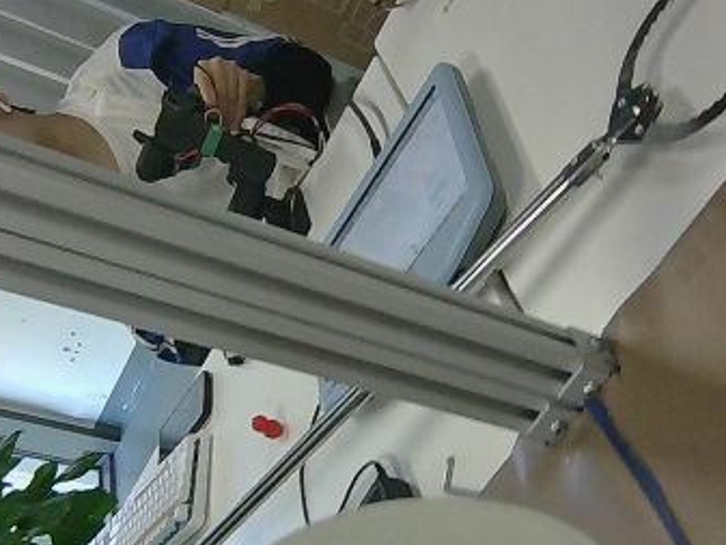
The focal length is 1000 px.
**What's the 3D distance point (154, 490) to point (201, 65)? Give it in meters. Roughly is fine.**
0.6 m

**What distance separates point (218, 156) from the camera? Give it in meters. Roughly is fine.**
1.2 m

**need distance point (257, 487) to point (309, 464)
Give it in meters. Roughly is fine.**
0.1 m

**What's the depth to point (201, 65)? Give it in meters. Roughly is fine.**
1.3 m

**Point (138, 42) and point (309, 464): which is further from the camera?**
point (138, 42)

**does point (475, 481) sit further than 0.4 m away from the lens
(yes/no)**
yes

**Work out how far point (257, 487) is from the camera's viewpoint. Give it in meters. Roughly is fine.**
0.9 m

